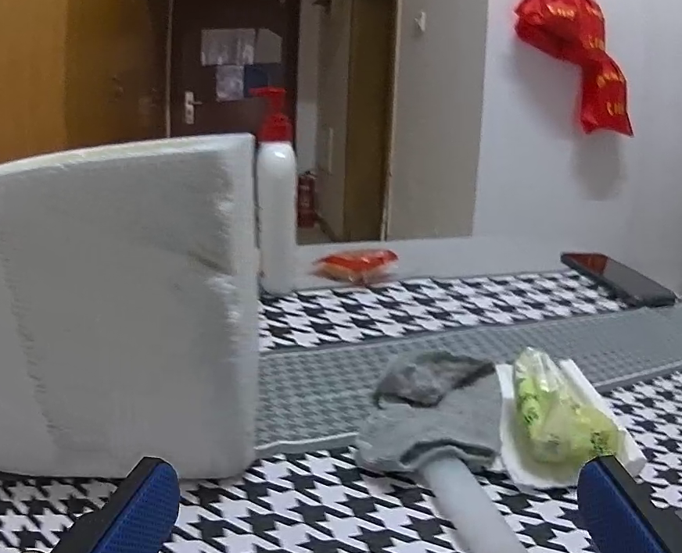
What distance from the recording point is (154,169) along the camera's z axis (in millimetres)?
173

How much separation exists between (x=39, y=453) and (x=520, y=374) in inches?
10.87

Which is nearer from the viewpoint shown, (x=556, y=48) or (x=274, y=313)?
(x=274, y=313)

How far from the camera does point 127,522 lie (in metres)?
0.08

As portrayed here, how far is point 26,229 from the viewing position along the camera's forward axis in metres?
0.17

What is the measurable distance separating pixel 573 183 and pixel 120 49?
77.89 inches

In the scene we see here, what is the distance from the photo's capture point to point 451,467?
0.22m

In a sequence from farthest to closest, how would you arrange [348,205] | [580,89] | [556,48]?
1. [348,205]
2. [580,89]
3. [556,48]

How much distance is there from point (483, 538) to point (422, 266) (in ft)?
1.30

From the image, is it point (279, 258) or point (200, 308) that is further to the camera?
point (279, 258)

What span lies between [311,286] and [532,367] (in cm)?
27.4

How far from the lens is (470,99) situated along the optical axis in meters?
1.47

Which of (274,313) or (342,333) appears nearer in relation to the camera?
(342,333)

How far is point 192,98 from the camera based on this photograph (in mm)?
3559

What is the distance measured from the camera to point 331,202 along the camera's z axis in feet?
11.15

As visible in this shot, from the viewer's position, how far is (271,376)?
326 millimetres

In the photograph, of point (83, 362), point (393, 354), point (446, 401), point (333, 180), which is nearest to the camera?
point (83, 362)

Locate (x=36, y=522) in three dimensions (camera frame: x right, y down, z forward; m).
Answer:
(-0.158, 0.118, 0.184)

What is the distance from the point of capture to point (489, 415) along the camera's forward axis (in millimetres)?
264

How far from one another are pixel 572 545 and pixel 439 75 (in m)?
1.73

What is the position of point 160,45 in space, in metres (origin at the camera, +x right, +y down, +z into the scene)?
(-1.309, -1.675, 3.013)

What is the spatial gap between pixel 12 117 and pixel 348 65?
2083 millimetres

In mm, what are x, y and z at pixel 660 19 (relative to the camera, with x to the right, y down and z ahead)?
(1230, -1067, 1404)
